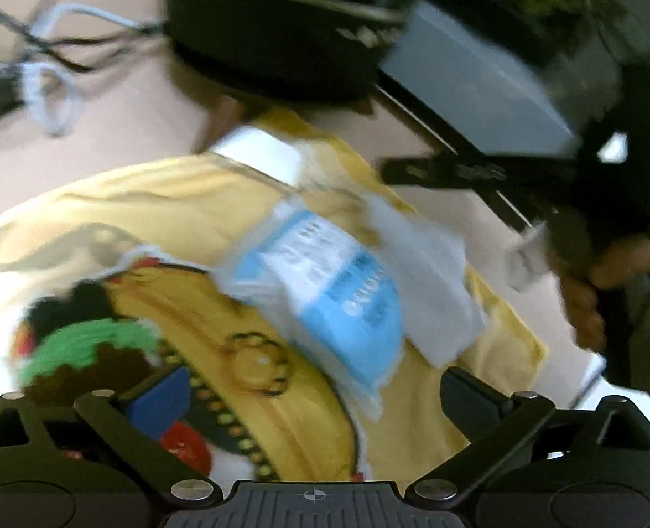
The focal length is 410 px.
Tell me if the blue wipe packet @ (341, 292) is nearer to the camera than 400 mm. Return JSON. Answer: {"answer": true}
Between the yellow printed cloth @ (180, 203) and the surface at (324, 127), what's the distance, in millimeters? Return JSON. Answer: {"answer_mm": 182}
which is nearer, the surface at (324, 127) or the point @ (429, 264)
Return JSON. Answer: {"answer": "point @ (429, 264)"}
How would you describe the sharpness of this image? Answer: The image is noticeably blurred, particularly around the packet and the cloth.
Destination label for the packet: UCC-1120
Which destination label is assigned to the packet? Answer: UCC-1120
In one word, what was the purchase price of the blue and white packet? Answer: Unknown
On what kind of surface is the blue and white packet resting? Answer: A yellow printed cloth
